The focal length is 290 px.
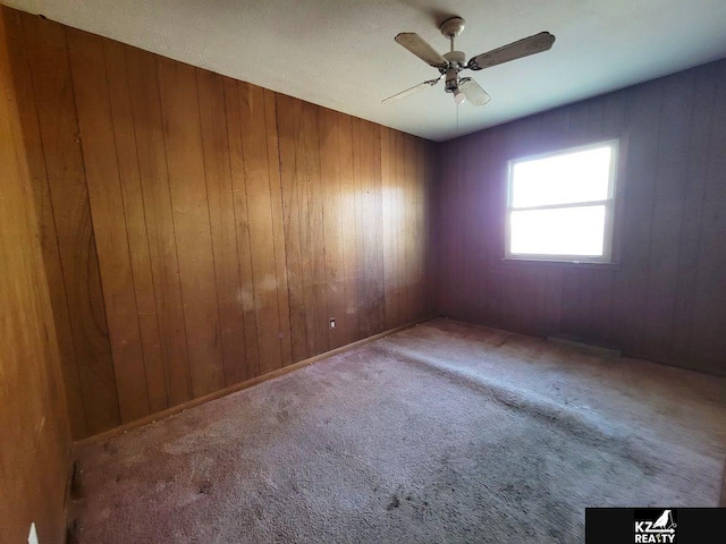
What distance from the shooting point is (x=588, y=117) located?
285 centimetres

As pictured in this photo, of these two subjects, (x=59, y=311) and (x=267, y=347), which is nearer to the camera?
(x=59, y=311)

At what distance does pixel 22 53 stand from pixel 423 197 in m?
3.67

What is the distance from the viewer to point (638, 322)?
8.95ft

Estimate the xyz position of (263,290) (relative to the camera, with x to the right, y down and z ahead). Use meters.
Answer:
(-0.89, 0.17, 2.56)

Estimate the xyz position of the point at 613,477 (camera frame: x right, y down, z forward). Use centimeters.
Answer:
(126, 104, 144)

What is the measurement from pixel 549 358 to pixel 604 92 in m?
2.61

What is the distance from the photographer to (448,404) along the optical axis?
2.14 metres

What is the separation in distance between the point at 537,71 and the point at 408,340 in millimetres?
2839

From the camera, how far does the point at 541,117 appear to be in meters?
3.15

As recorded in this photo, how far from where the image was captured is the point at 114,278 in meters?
1.87

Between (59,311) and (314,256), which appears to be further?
(314,256)

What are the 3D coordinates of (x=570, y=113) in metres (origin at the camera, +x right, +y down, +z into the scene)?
(2.14, -1.64, 2.96)

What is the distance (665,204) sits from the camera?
253cm

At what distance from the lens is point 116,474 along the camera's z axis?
5.17ft

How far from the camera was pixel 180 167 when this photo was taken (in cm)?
208

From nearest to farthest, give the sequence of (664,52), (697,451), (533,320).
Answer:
(697,451)
(664,52)
(533,320)

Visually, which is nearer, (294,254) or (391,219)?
(294,254)

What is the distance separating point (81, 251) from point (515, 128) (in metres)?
4.18

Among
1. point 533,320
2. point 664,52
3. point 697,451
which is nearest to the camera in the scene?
point 697,451

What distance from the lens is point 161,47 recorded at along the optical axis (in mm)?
1888

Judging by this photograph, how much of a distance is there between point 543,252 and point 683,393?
66.5 inches

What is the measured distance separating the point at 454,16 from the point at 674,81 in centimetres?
221
